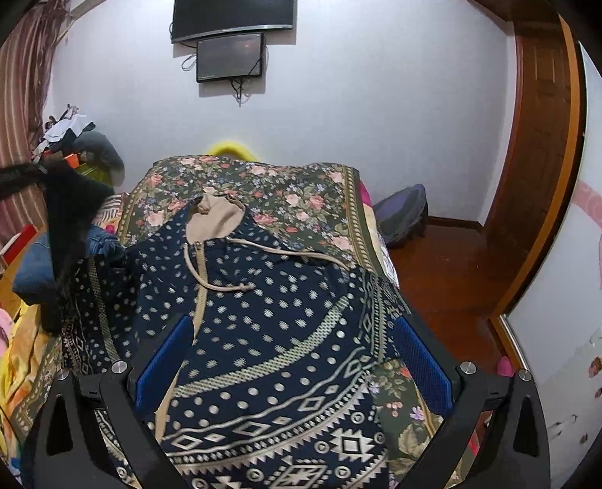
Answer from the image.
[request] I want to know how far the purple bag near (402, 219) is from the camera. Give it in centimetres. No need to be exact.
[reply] around 135 cm
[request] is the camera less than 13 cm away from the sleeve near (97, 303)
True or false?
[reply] false
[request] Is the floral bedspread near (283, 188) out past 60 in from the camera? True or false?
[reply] false
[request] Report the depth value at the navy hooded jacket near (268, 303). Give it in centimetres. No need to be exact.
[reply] around 30 cm
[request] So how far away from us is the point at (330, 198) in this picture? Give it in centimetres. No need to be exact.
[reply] around 70 cm
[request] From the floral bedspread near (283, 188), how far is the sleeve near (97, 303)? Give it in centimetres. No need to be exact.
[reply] around 58 cm
